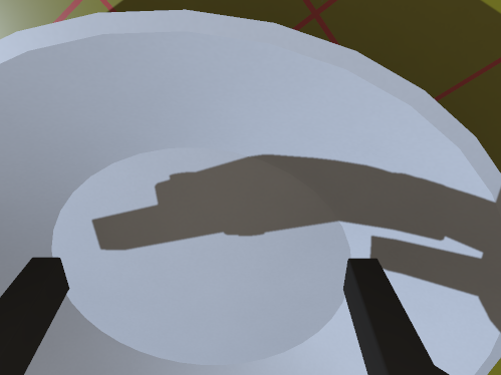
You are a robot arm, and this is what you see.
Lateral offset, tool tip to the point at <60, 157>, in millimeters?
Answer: Left by 31 mm
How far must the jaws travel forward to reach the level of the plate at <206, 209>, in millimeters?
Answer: 10 mm
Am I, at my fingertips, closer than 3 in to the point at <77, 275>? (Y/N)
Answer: Y
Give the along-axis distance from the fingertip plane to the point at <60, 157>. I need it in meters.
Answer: 0.006 m
